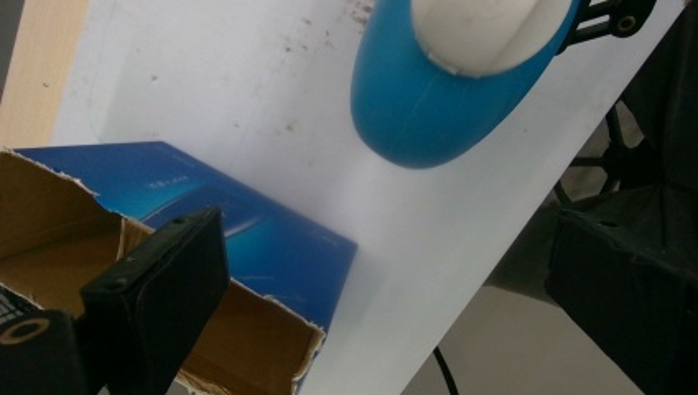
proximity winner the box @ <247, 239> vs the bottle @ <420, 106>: bottle
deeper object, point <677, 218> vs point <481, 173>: point <677, 218>
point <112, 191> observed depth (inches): 9.9
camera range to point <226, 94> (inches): 14.6
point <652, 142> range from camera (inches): 17.5
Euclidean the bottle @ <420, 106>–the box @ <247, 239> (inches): 8.4
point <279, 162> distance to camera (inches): 14.9
